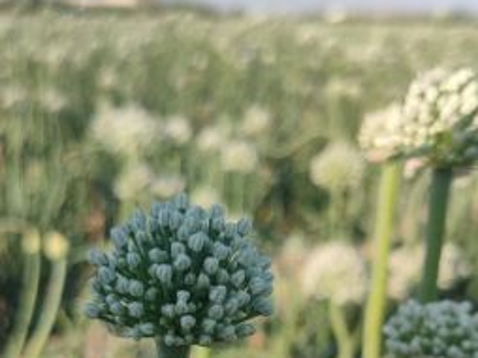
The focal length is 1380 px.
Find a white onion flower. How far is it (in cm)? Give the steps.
Location: (181, 277)
Edge pixels: (95, 277), (271, 276)
Size in the image = √((271 - 95)² + (277 - 276)²) = 176 px
Real size ≈ 6.4 cm
Distance = focal length · real size / size in the image = 1380 · 6.4 / 176 = 50.2 cm
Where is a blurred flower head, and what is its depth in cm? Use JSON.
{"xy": [439, 341], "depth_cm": 60.9}
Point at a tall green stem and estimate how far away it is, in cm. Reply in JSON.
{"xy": [367, 353], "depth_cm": 68.3}
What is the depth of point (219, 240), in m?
0.51
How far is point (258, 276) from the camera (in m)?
0.51
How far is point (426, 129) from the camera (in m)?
0.68
